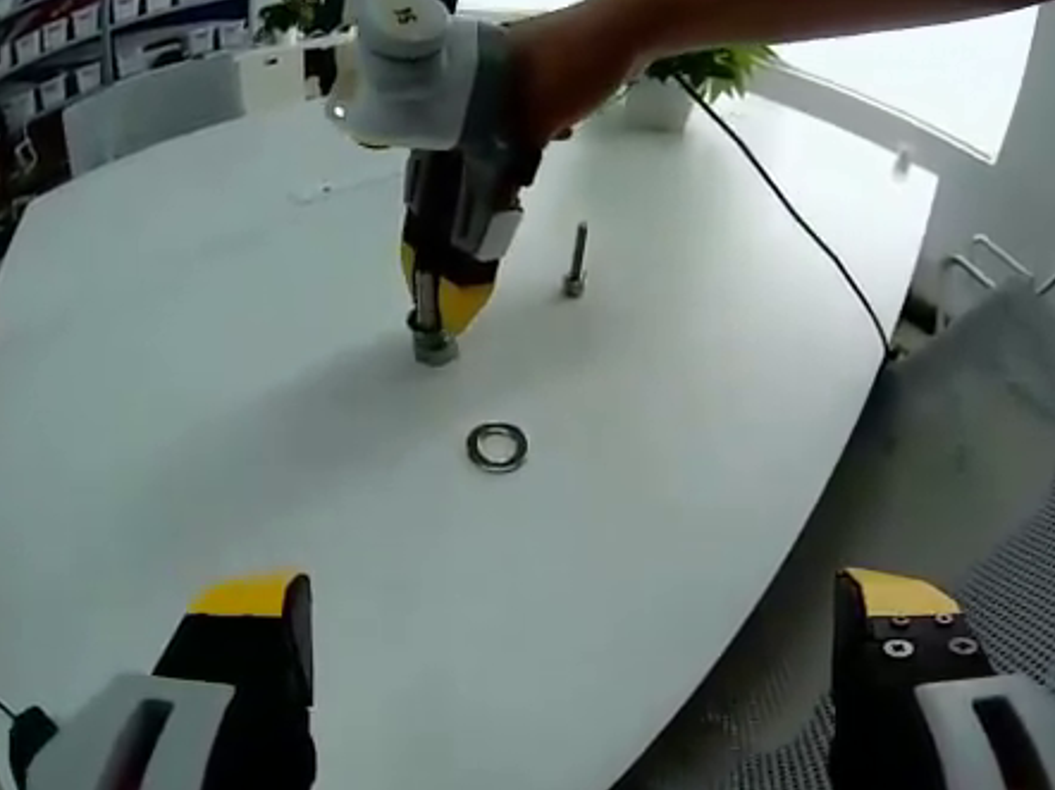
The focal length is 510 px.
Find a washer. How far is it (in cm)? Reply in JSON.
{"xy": [495, 447], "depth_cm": 27.5}
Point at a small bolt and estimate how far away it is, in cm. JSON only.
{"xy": [578, 261], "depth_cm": 39.0}
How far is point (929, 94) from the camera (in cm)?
162.7
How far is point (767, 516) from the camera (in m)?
0.256
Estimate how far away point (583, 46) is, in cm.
20.8
